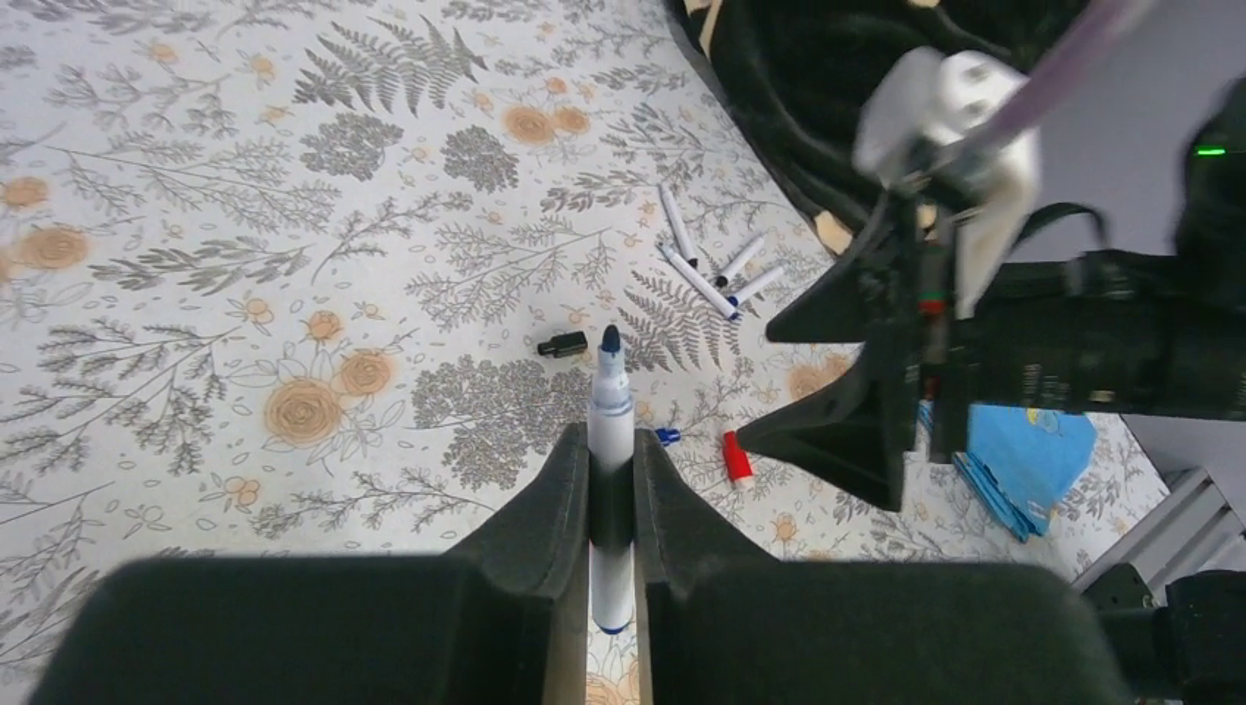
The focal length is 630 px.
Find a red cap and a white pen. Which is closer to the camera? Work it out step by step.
Red cap: pixel (741, 470), depth ≈ 44.3 cm
White pen: pixel (685, 270), depth ≈ 50.5 cm
Depths: 44.3 < 50.5
Closer to the camera: red cap
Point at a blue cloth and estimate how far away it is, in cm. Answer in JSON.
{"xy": [1023, 463], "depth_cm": 54.5}
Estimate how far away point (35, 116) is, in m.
0.37
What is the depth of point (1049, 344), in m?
0.22
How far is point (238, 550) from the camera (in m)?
0.32
